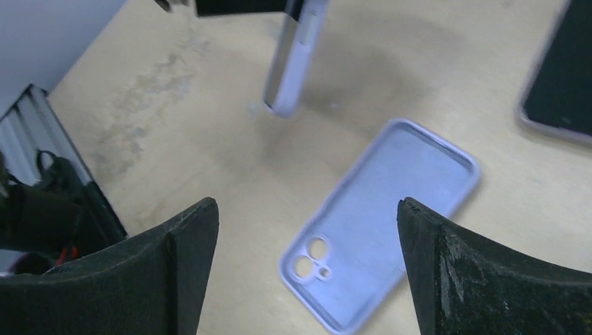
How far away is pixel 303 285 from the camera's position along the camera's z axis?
25.6 cm

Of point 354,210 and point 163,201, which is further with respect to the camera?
point 163,201

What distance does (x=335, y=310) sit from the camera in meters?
0.24

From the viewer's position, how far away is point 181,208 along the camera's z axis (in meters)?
0.34

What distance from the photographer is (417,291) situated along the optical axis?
0.396ft

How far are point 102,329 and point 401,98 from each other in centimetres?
25.5

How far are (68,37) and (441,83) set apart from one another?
0.55 metres

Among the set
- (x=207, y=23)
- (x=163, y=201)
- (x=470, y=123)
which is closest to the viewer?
(x=470, y=123)

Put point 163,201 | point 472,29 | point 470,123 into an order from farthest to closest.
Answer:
1. point 163,201
2. point 472,29
3. point 470,123

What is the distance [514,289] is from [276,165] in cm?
25.1

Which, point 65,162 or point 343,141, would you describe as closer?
point 343,141

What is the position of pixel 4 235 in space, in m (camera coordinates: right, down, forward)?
(-0.255, 0.059, 0.312)

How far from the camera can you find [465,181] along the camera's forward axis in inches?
9.03

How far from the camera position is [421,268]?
11.6 centimetres

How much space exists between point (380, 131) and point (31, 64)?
21.47 inches

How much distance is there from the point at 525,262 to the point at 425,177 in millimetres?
170

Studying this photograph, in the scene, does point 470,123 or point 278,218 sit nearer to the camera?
point 470,123

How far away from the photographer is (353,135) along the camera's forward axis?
28.2 centimetres

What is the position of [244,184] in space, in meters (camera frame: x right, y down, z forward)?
(-0.046, 0.015, 0.314)

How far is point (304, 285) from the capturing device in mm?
255

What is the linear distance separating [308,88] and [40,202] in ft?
0.92

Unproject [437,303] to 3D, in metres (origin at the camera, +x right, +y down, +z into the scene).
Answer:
(0.043, 0.041, 0.102)

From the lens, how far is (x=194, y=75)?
397mm
